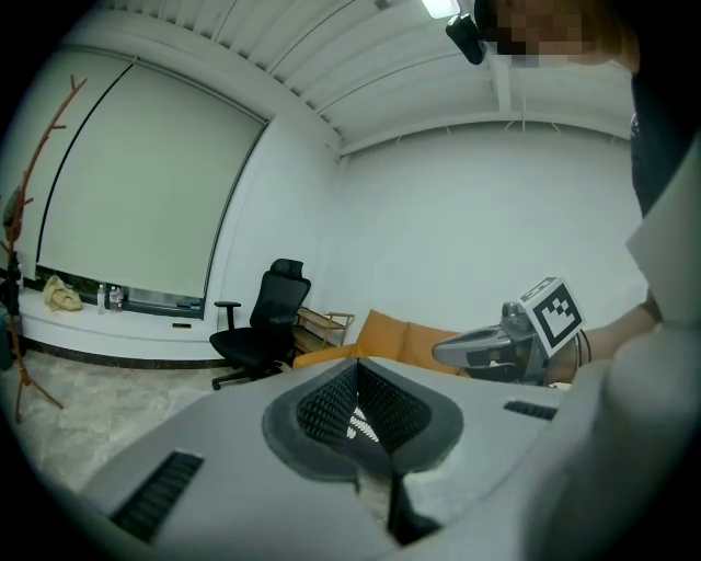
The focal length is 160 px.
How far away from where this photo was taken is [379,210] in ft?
5.05

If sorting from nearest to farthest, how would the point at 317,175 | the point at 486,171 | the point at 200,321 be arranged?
1. the point at 486,171
2. the point at 200,321
3. the point at 317,175

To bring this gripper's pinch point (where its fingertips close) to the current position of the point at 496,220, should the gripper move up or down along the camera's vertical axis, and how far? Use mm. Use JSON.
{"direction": "up", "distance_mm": 459}

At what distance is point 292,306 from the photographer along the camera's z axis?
1327 mm

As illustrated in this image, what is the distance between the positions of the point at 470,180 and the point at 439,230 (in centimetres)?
52.0

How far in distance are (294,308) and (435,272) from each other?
1.14 metres

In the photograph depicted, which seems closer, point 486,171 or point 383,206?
point 486,171

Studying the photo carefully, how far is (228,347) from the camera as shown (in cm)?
88.7

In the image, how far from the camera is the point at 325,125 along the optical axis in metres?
1.61

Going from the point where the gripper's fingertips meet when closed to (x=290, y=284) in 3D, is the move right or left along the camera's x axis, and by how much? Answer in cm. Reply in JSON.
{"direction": "left", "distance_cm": 54.9}

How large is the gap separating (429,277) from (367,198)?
106.0cm

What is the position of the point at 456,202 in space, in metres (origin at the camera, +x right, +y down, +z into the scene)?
(0.817, -0.600, 1.115)

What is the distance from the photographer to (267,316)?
4.315 ft

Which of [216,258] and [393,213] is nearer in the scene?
[216,258]

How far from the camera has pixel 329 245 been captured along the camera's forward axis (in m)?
1.85

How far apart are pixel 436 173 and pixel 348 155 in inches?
51.31

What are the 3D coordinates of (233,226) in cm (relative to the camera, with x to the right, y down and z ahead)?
(-99.5, -43.7, 118.9)

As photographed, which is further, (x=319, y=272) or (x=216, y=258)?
(x=319, y=272)

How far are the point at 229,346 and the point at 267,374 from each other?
22.47 inches

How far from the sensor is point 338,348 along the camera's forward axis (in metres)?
1.15

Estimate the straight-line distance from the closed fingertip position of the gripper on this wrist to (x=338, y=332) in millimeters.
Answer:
1504

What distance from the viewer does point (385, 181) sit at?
156.6 centimetres

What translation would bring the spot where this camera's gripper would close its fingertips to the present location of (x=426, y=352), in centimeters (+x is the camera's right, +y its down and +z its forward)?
(44.7, 40.1, 80.7)

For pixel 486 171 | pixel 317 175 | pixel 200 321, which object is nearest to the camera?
pixel 486 171

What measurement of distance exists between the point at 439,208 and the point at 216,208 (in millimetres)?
1913

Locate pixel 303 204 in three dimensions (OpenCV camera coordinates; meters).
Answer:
(-0.528, -0.809, 1.688)

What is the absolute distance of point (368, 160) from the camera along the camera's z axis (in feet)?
5.77
